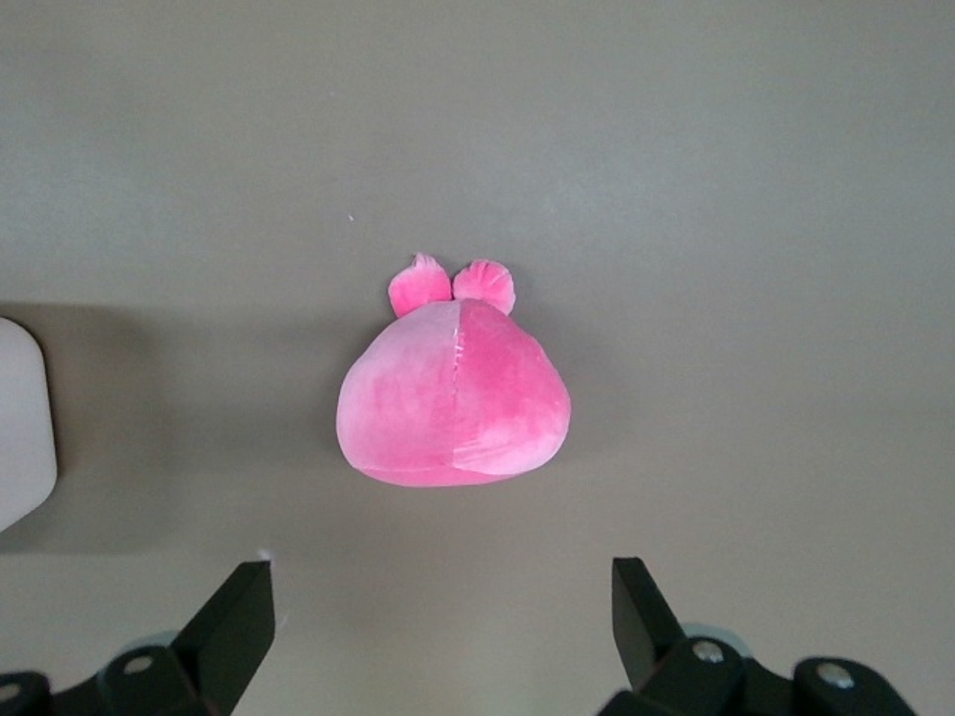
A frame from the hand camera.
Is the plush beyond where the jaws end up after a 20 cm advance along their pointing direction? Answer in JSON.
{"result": true}
